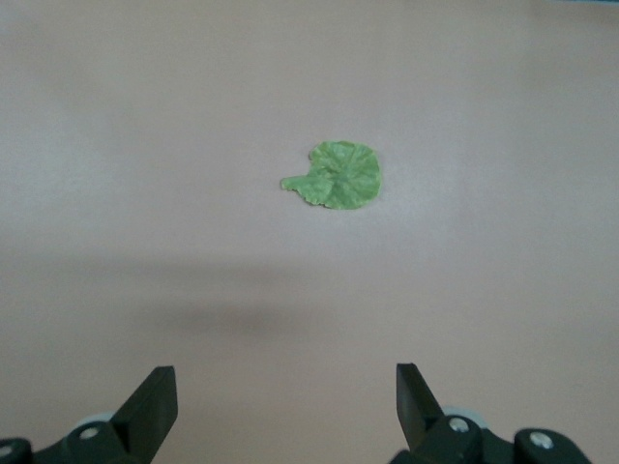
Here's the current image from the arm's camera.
Question: How far should I advance the hand so its fingertips are level with the leaf? Round it.
Answer: 16 inches.

Question: Which way and how far, horizontally and vertically, to line the fingers up with the leaf? Round it.
Answer: Right by 2 inches and up by 4 inches.

